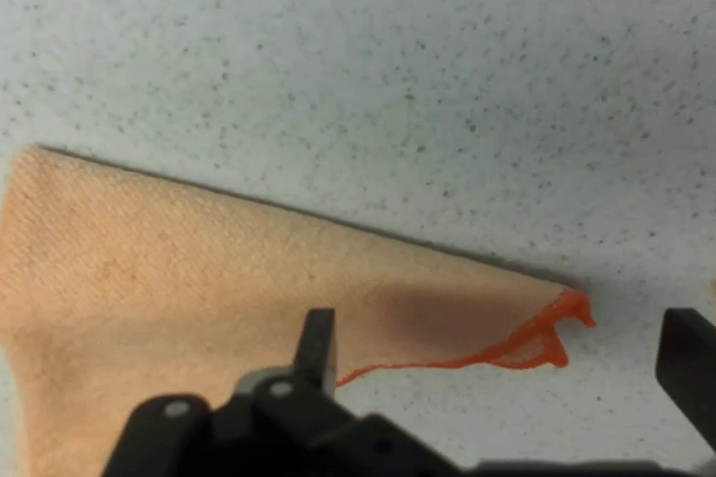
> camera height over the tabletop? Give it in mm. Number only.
175
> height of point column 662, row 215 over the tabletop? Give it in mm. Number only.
0
